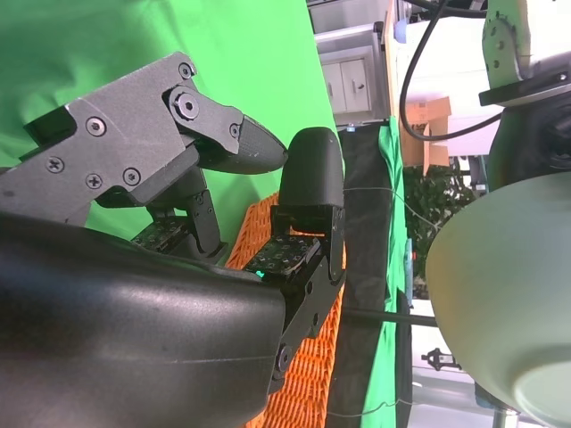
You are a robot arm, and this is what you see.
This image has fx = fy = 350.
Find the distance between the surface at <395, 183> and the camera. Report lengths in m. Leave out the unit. 1.16
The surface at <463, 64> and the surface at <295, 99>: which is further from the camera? surface at <463, 64>
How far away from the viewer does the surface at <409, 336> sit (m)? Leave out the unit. 1.26
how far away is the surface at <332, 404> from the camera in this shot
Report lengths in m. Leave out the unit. 0.80
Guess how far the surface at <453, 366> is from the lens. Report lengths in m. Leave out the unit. 1.33
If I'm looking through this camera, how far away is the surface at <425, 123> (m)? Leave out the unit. 2.23
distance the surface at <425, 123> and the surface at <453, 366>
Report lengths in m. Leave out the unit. 1.50
